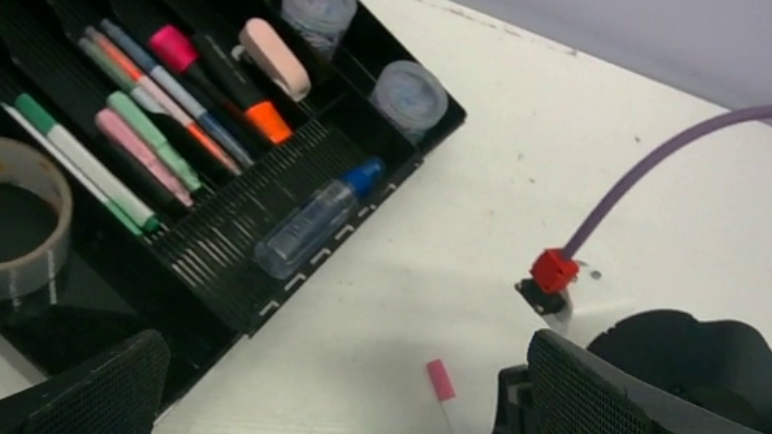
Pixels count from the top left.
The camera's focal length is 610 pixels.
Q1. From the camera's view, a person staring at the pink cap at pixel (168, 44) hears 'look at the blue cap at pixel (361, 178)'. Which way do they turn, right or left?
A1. right

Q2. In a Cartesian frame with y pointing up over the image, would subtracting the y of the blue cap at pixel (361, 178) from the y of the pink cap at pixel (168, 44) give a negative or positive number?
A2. positive

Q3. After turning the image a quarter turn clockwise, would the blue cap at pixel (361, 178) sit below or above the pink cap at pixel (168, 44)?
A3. below

